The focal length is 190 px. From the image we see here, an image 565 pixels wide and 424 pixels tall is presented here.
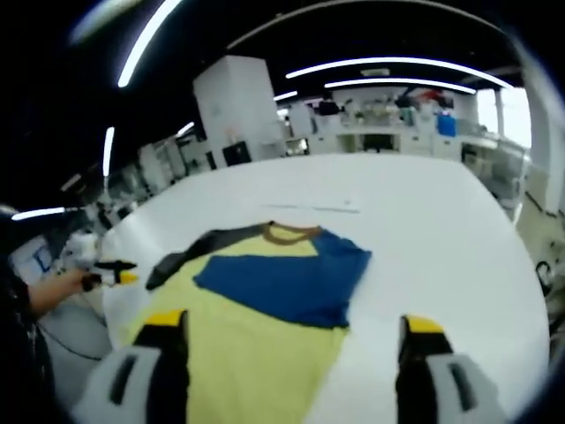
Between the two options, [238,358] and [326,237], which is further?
[326,237]

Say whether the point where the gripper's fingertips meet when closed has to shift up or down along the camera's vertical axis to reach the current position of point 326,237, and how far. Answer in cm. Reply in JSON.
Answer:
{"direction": "up", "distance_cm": 3.9}

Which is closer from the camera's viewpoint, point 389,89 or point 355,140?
point 355,140

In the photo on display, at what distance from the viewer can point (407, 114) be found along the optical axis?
3750 mm

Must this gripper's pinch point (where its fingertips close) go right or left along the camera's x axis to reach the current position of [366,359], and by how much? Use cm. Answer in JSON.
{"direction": "right", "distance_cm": 7.3}

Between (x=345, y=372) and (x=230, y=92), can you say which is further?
(x=230, y=92)

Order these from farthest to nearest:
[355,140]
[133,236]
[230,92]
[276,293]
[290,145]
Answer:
[290,145], [355,140], [230,92], [133,236], [276,293]

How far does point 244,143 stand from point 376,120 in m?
2.433

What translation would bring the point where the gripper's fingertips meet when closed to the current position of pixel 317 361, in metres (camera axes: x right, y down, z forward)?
(0.019, 0.093, 0.039)

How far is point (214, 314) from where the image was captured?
0.823ft

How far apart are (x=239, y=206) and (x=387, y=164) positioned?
616 millimetres

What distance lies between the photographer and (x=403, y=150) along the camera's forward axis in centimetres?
172.2

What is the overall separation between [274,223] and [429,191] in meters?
0.452

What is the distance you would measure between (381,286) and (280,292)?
0.149 m

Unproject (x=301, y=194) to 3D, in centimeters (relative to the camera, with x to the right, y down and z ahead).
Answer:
(3.5, -10.5, 56.9)

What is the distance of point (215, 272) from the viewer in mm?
332

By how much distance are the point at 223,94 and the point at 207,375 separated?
316.4cm

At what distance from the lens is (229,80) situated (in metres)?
2.017

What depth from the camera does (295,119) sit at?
85.05 inches

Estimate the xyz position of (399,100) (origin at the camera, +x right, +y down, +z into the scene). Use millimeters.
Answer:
(3239, -3809, 3801)

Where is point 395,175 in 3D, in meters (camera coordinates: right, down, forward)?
(0.369, -0.187, 0.559)

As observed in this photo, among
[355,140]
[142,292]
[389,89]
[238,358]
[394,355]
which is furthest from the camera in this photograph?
[389,89]

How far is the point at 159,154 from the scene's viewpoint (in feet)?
14.236

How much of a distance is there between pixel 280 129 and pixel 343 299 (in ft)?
8.560

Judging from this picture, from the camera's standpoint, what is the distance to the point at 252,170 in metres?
1.062

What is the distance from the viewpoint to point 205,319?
24.5cm

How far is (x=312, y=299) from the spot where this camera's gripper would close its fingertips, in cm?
11.9
